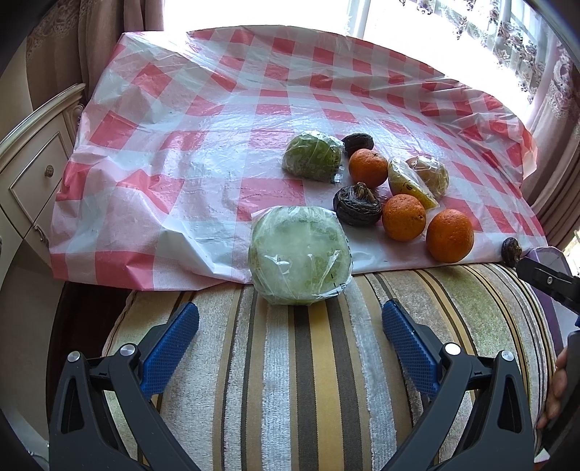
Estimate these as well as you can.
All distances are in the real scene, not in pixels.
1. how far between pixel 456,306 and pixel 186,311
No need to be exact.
about 0.17m
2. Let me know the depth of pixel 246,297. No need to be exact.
about 0.13m
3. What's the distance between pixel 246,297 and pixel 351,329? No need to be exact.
about 0.07m
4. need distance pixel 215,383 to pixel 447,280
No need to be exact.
about 0.17m
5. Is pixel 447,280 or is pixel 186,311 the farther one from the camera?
pixel 447,280
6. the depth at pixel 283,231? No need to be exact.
about 0.13m
